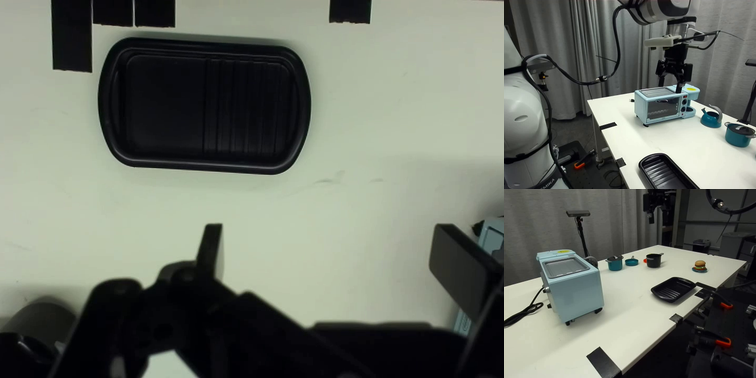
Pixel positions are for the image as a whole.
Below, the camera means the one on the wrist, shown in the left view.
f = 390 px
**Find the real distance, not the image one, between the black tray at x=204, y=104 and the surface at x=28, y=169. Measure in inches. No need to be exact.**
10 inches.

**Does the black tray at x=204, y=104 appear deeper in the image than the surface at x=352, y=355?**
Yes.

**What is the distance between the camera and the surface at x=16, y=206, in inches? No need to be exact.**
21 inches.

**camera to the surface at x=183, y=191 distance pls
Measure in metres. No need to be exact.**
0.52 metres.

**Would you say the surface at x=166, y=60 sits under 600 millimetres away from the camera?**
Yes.

